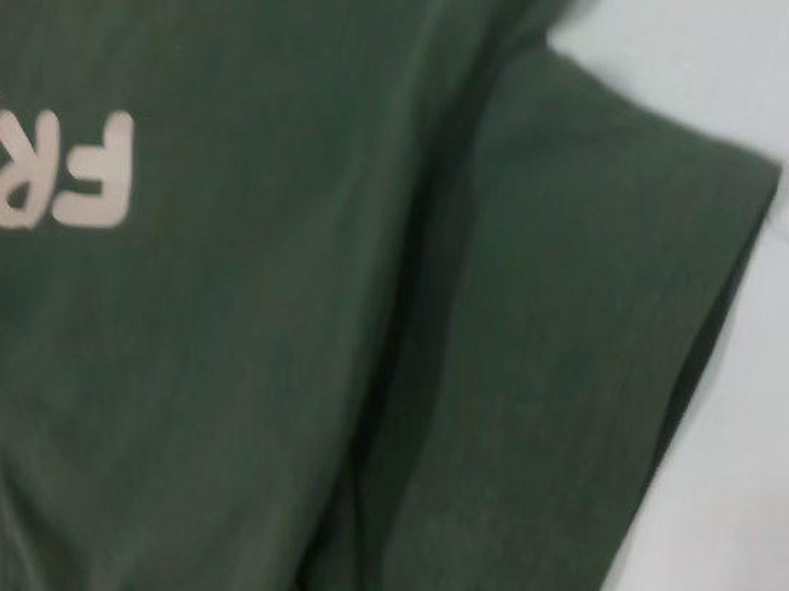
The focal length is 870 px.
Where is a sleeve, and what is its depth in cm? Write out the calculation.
Position in the image: (578, 247)
Endpoints: (392, 321), (671, 433)
Apparent span = √((671 - 392)² + (433 - 321)²) = 301 px
Actual span ≈ 9.4 cm
Depth = focal length × actual span / apparent span = 870 × 9.4 / 301 = 27.2 cm
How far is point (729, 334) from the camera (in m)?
0.26
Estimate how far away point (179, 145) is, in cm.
35.0
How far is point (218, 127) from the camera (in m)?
0.35
